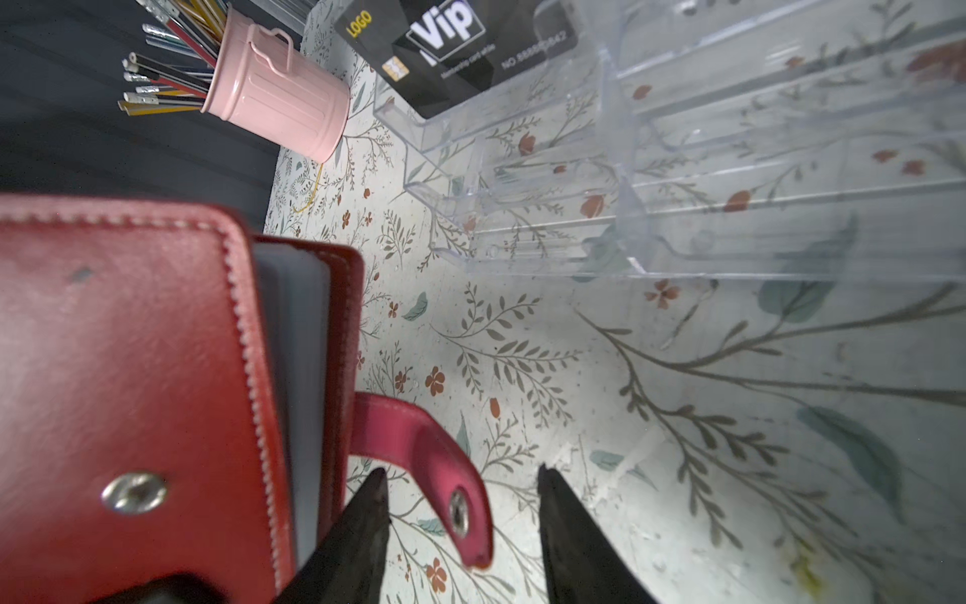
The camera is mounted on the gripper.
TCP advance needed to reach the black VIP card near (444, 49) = 9.6 cm.
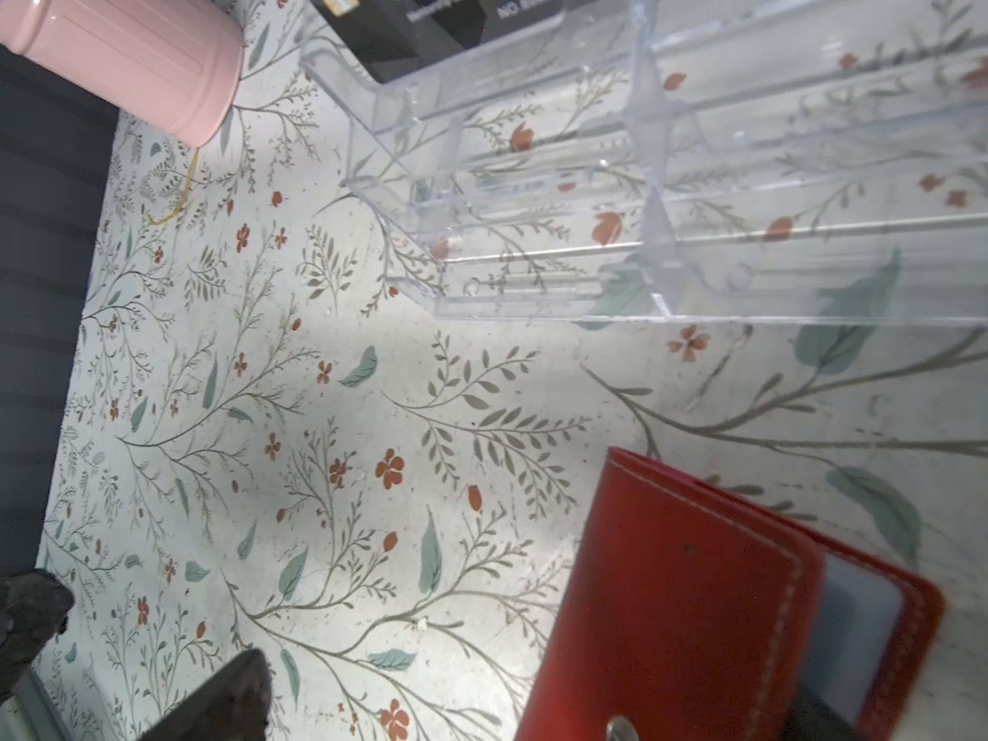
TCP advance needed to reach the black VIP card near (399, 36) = 11.3 cm.
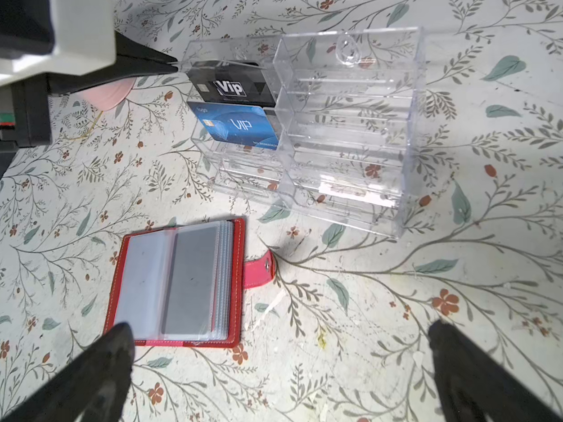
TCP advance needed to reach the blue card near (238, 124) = 19.3 cm.
